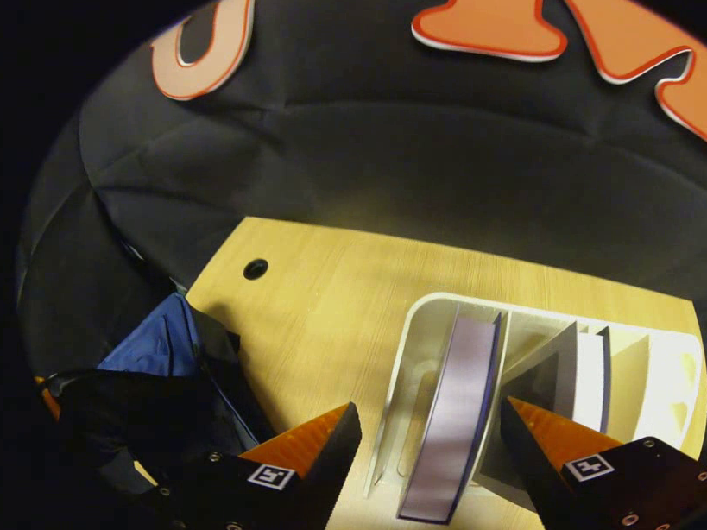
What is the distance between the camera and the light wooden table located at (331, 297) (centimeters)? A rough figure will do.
44 cm
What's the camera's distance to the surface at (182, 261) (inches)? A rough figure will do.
26 in
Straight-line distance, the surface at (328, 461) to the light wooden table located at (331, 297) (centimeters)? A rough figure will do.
35 cm
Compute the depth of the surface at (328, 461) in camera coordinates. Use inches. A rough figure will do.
3 in
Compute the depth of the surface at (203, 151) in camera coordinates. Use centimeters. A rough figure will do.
44 cm
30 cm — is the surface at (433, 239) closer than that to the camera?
no
